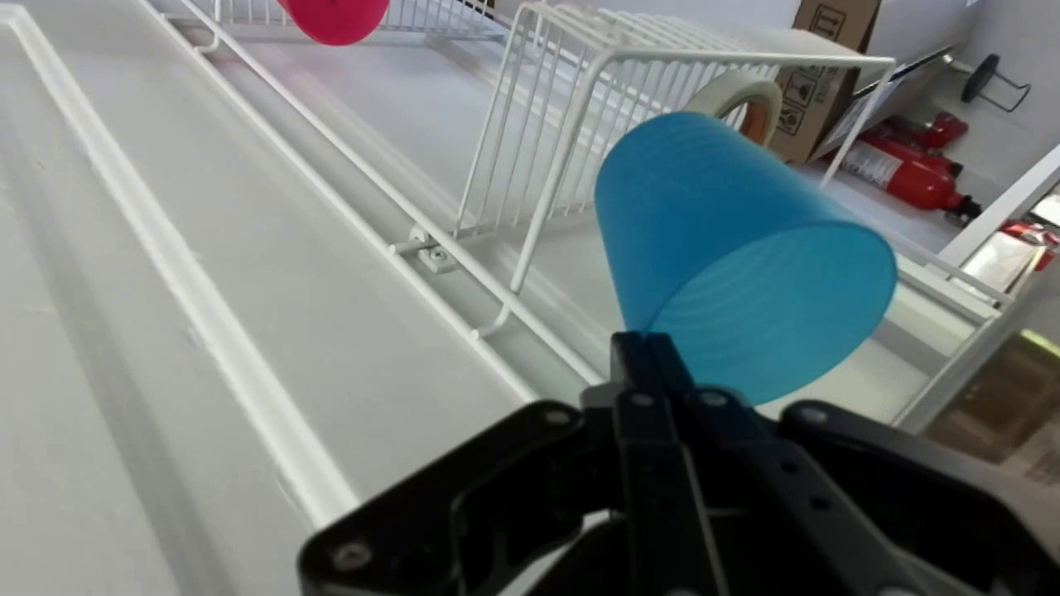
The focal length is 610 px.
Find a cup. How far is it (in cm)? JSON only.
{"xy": [729, 199], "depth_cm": 15.6}
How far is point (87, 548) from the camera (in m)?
0.162
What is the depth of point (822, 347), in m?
0.185
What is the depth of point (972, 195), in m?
1.287
